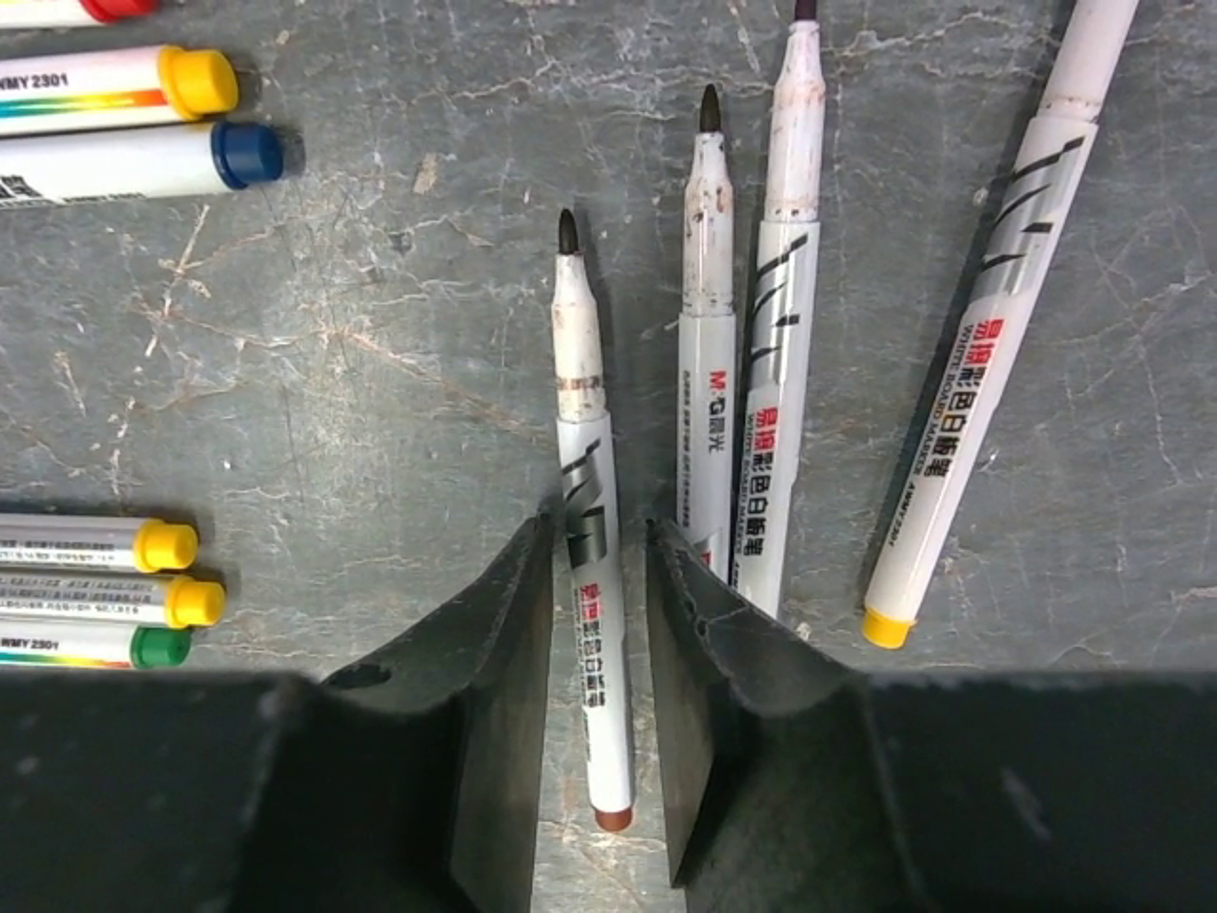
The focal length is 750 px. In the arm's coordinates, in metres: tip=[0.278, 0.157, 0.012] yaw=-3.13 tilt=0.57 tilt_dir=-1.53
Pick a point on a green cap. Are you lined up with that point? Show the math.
Green cap: pixel (158, 647)
Spot straight below the gripper: (599, 542)
Error right in the image ≈ -0.092 m
Error up in the image ≈ -0.023 m
Image right, in the arm's axes = (cos(yaw), sin(yaw)) = (cos(-3.13), sin(-3.13)) = (-1.000, -0.012)
Image up, in the arm's axes = (-sin(yaw), cos(yaw)) = (0.012, -1.000)
Move = error right × image right + error up × image up = -0.092 × (-1.000, -0.012) + (-0.023) × (0.012, -1.000) = (0.092, 0.024) m
Goal = tip + move = (0.278, 0.157) + (0.092, 0.024) = (0.370, 0.181) m
Length of the move = √(0.092² + 0.024²) = 0.095 m
Lined up (within 0.02 m)? 0.095 ≥ 0.02, so no
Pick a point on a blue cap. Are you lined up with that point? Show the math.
Blue cap: pixel (248, 151)
Spot straight below the gripper: (599, 542)
Error right in the image ≈ -0.056 m
Error up in the image ≈ 0.073 m
Image right, in the arm's axes = (cos(yaw), sin(yaw)) = (cos(-3.13), sin(-3.13)) = (-1.000, -0.012)
Image up, in the arm's axes = (-sin(yaw), cos(yaw)) = (0.012, -1.000)
Move = error right × image right + error up × image up = -0.056 × (-1.000, -0.012) + 0.073 × (0.012, -1.000) = (0.057, -0.072) m
Goal = tip + move = (0.278, 0.157) + (0.057, -0.072) = (0.335, 0.085) m
Length of the move = √(0.057² + (-0.072)²) = 0.092 m
Lined up (within 0.02 m)? 0.092 ≥ 0.02, so no
